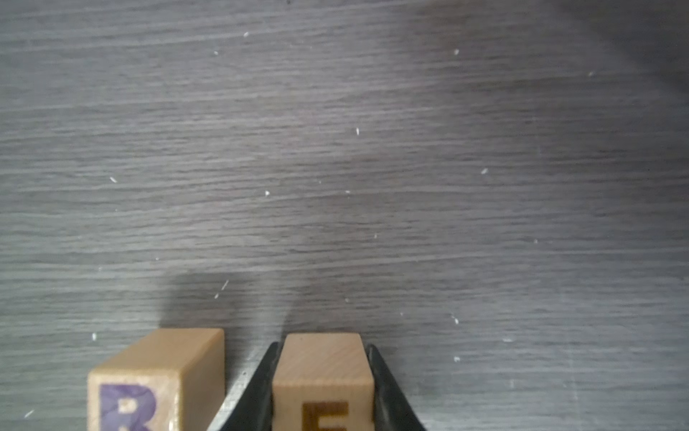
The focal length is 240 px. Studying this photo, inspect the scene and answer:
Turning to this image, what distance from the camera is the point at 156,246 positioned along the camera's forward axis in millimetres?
102

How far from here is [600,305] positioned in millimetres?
95

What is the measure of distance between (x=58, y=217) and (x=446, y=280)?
16.7 centimetres

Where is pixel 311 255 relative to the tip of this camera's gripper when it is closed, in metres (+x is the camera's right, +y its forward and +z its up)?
(-0.011, 0.005, 0.036)

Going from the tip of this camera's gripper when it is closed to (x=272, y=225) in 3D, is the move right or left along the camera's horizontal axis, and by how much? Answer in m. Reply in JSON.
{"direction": "left", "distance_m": 0.027}

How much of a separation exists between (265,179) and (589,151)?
0.428 ft

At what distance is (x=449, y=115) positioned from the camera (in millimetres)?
98

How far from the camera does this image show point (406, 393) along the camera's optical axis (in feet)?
0.321

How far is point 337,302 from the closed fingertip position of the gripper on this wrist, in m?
0.018

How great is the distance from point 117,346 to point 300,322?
80mm

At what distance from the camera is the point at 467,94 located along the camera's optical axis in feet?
0.321

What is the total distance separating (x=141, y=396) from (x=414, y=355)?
0.094 metres

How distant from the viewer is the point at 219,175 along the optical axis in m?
0.102

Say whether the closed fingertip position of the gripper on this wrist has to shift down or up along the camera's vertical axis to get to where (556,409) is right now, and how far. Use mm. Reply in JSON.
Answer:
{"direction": "down", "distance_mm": 20}

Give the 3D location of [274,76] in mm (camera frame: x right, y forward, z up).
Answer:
(-26, 101, 55)

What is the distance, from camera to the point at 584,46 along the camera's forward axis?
0.096 meters

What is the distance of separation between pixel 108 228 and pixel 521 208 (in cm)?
17.2

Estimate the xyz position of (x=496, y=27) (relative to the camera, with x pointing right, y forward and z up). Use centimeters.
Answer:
(6.5, 9.7, 7.1)

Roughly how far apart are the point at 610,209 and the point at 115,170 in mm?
204

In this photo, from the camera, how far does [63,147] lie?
10.5 cm

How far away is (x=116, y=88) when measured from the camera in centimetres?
10.4

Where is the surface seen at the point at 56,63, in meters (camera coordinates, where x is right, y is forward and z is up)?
(-0.122, 0.105, 0.063)
